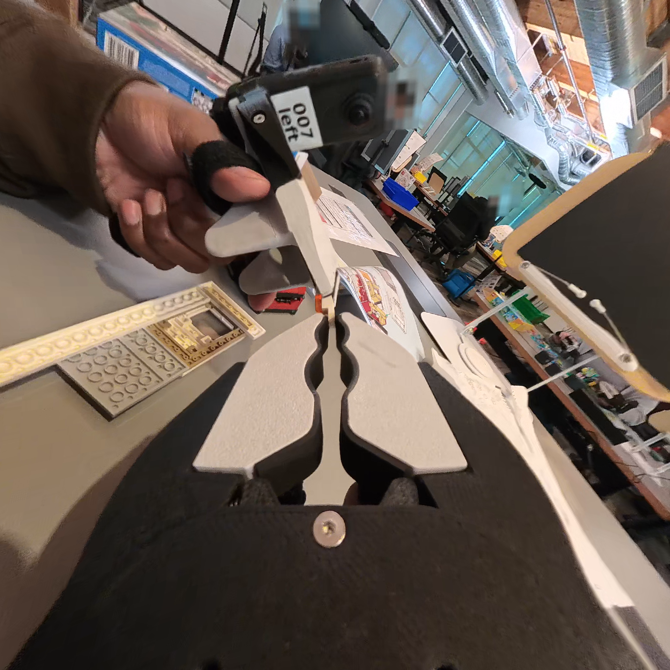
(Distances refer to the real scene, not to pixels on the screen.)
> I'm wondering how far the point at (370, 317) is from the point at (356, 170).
~87 inches
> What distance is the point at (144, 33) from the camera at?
~15 inches
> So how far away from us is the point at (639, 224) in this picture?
~16 inches
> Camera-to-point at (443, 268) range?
~175 inches
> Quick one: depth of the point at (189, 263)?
~7 inches
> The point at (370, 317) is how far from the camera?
~12 inches
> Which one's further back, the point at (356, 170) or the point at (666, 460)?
the point at (356, 170)
